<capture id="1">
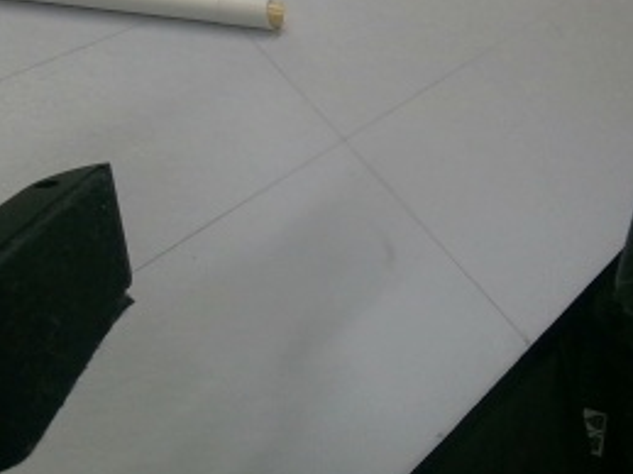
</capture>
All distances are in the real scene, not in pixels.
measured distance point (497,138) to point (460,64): 4.2 cm
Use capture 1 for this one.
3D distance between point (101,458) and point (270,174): 11.0 cm
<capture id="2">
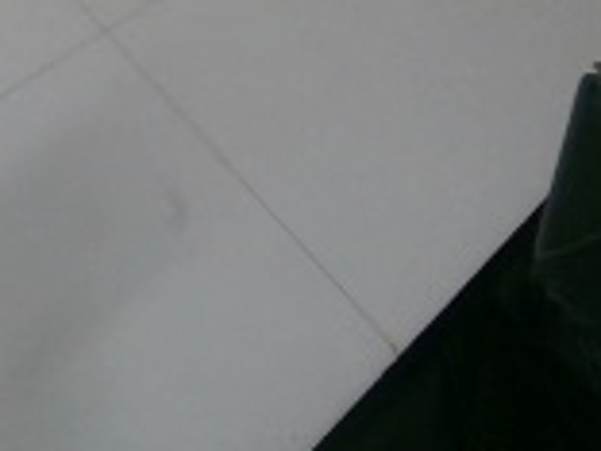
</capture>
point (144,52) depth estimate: 21.3 cm
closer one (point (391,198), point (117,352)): point (117,352)
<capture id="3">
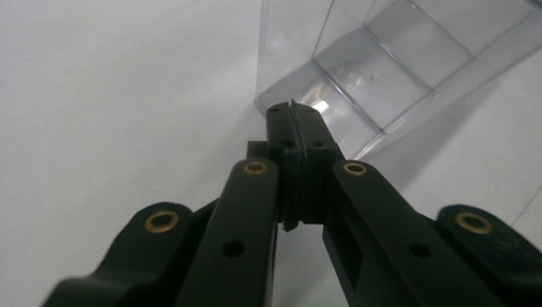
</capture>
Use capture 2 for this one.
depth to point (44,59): 19.9 cm
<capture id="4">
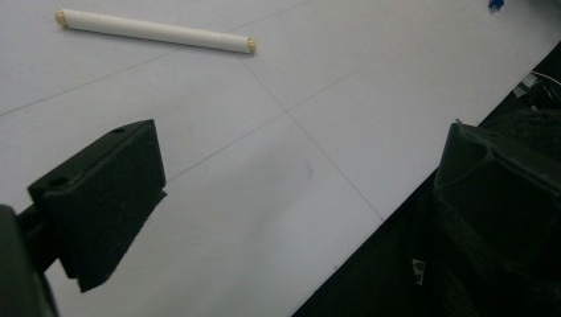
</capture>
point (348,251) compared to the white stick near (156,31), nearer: point (348,251)
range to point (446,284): 22.1 cm
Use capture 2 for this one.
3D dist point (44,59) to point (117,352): 7.5 cm
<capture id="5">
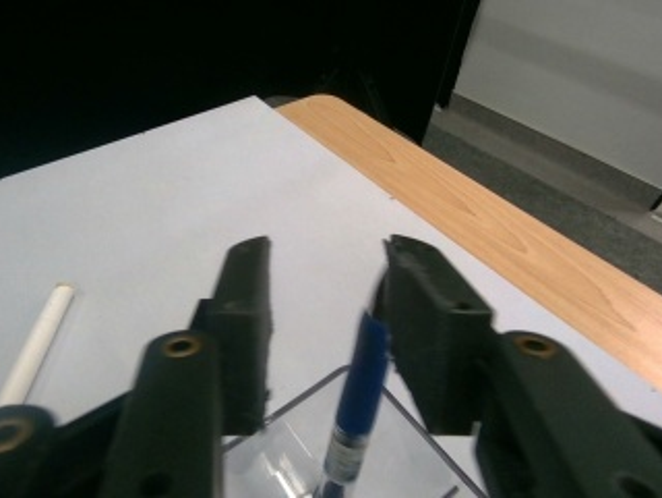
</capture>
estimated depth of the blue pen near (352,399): 11.6 cm
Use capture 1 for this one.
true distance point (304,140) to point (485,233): 8.2 cm
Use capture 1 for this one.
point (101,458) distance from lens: 15.5 cm
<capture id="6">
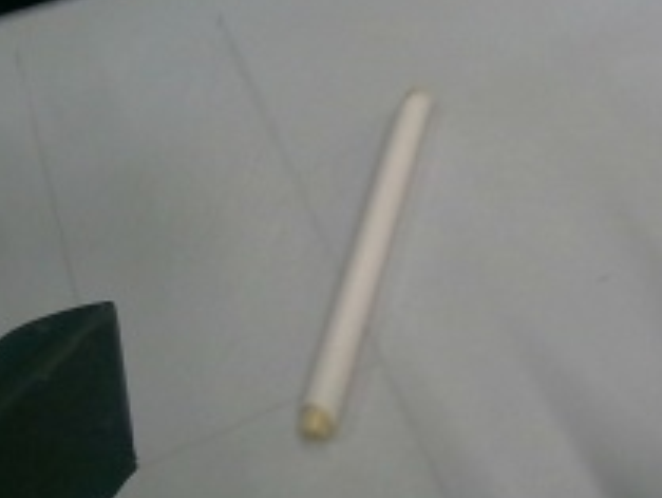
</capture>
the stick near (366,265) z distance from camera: 24.9 cm
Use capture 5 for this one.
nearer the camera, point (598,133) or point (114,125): point (114,125)
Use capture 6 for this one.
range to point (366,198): 27.1 cm
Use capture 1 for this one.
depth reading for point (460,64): 24.8 cm
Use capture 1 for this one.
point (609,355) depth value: 24.0 cm
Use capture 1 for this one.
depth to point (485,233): 21.1 cm
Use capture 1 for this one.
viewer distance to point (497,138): 23.3 cm
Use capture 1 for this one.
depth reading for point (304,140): 21.4 cm
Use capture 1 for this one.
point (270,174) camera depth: 20.5 cm
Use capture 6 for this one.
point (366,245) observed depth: 25.2 cm
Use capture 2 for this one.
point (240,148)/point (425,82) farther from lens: point (425,82)
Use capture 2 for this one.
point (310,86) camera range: 23.1 cm
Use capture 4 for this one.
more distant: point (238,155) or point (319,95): point (319,95)
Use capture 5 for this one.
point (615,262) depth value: 128.1 cm
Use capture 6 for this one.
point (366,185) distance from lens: 27.5 cm
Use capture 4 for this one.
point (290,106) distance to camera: 22.7 cm
